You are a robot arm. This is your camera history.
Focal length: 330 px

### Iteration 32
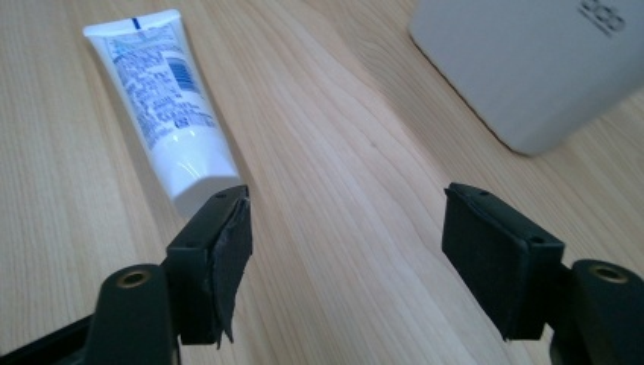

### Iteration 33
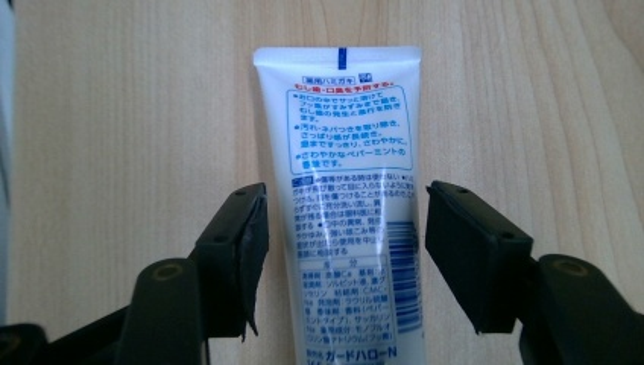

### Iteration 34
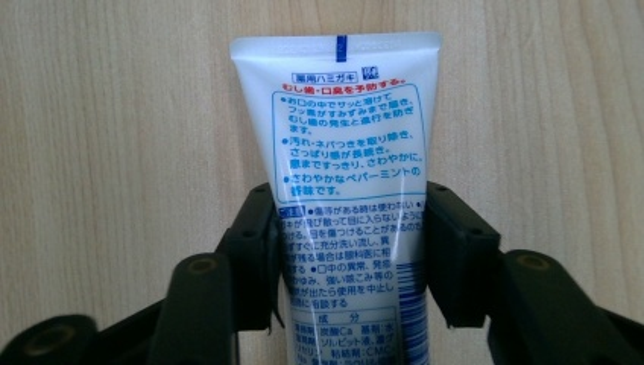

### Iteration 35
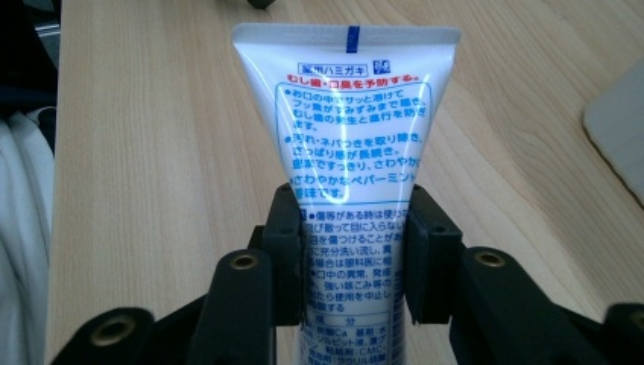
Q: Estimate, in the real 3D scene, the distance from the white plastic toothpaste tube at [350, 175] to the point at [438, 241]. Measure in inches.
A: 1.0 inches
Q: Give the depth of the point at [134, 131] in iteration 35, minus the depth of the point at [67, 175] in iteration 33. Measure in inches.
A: 3.0 inches
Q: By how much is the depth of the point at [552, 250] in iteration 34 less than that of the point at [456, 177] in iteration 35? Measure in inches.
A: 3.1 inches
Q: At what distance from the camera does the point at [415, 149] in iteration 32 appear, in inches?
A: 8.6 inches
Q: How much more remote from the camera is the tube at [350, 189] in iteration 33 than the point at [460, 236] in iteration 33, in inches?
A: 1.1 inches
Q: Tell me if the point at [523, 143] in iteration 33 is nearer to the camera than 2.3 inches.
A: No
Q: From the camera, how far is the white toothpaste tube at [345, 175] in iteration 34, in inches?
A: 3.0 inches
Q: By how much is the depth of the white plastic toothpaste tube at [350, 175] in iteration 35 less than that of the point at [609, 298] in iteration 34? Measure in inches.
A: 1.4 inches
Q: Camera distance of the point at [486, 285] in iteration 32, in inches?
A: 3.2 inches
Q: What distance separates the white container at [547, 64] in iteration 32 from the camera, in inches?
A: 7.0 inches
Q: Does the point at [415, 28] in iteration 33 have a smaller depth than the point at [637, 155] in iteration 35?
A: Yes
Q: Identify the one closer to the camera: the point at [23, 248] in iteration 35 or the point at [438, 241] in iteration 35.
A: The point at [438, 241] in iteration 35
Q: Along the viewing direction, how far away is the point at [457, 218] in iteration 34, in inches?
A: 2.8 inches
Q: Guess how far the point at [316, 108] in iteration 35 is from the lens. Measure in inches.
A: 3.1 inches
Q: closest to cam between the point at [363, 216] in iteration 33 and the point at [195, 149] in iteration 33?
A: The point at [363, 216] in iteration 33
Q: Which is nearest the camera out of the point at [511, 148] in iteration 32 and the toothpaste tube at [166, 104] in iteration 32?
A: The toothpaste tube at [166, 104] in iteration 32
